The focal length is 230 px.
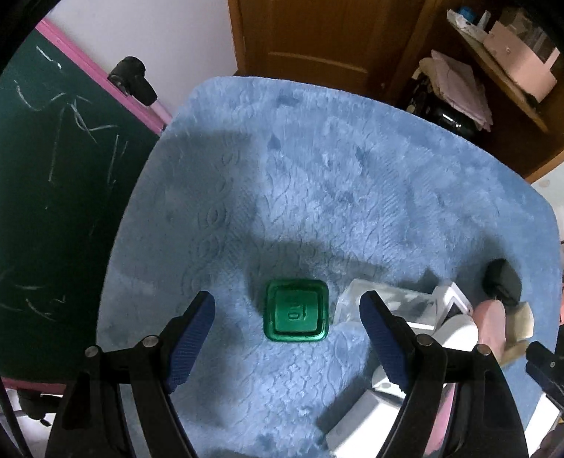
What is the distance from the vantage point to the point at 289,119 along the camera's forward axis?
203mm

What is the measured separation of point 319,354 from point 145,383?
12.7 centimetres

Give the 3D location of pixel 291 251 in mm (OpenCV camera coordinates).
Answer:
(7, 17, 167)

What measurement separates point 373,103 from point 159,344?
280mm

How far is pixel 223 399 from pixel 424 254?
20.2 centimetres

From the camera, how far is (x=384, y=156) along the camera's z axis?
192 mm

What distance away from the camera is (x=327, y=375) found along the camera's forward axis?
140mm

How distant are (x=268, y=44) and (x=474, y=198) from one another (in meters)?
1.17

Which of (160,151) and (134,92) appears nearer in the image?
(160,151)

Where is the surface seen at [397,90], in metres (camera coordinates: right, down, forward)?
(0.579, -0.705, 0.880)

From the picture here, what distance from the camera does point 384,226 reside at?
0.17 m

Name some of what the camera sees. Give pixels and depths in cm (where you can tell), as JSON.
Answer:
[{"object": "green square lid-like box", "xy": [296, 310], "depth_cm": 12.0}, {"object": "blue fluffy mat", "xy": [321, 194], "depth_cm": 18.0}, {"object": "wooden door", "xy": [321, 28]}, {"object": "clear plastic box", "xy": [402, 300]}]

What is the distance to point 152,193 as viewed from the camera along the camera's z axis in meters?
0.18

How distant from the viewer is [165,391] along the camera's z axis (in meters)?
0.05

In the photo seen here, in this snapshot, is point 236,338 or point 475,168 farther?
point 475,168

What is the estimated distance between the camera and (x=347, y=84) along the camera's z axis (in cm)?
99.6

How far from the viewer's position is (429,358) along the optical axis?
5.7cm

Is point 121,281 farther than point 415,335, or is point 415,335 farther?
point 121,281
